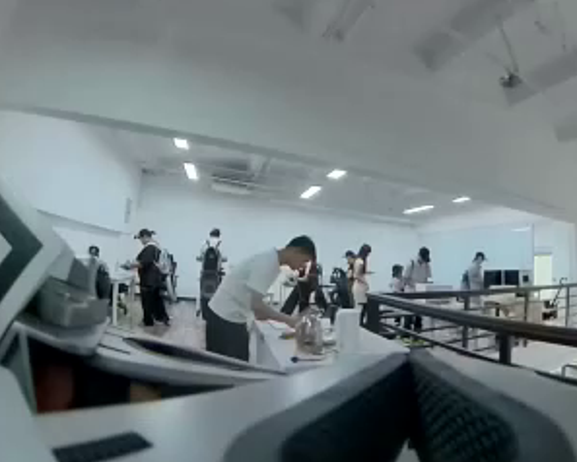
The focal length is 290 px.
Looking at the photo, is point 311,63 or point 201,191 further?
point 201,191

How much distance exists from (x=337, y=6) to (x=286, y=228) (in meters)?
4.99

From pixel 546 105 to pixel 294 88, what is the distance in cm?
360.0

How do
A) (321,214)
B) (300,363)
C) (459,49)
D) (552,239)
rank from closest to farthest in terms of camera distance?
(300,363) → (459,49) → (552,239) → (321,214)

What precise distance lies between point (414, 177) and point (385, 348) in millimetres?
1771

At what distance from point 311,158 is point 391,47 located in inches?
60.58

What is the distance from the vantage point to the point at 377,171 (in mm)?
2636

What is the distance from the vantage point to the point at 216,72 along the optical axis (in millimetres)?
2363

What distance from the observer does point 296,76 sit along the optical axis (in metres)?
2.47

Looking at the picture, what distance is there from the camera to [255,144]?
241.0cm

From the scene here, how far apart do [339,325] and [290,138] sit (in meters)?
1.56

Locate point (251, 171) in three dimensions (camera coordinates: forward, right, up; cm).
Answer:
(621.2, -77.9, 119.0)

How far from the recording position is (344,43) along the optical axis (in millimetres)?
2539

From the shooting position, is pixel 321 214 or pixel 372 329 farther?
pixel 321 214

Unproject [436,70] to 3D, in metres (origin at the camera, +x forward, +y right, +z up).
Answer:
(2.638, 1.498, 1.794)

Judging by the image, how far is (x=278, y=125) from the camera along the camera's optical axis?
244.8 cm

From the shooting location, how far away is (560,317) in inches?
130.73

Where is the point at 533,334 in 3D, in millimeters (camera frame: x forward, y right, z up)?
(964, 1037, -513)

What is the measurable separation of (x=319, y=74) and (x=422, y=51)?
121.6 centimetres

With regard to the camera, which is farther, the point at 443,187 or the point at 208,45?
the point at 443,187

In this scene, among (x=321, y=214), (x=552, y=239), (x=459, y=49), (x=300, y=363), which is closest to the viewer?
(x=300, y=363)

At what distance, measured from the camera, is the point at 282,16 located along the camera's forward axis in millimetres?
2425

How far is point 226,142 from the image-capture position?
7.978 feet
